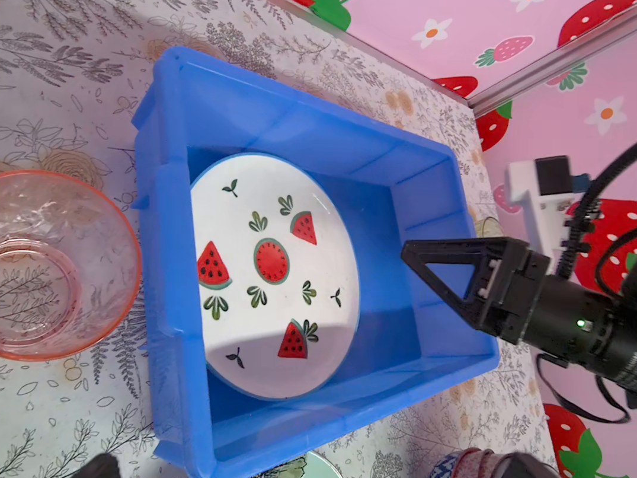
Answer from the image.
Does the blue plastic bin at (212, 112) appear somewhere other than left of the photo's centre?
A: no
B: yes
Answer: A: no
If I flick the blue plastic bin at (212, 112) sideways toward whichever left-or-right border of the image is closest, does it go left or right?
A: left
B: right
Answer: A: left
